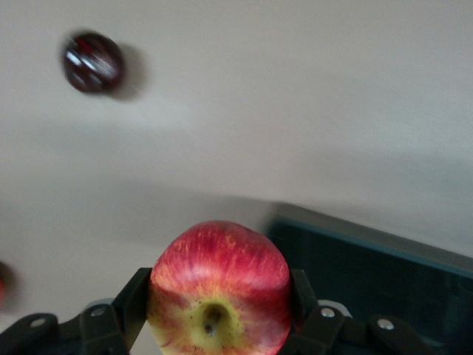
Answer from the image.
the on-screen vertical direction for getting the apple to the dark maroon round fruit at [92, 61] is up
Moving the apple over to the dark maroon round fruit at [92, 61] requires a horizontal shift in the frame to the left.
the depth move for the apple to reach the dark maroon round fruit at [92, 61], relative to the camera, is farther
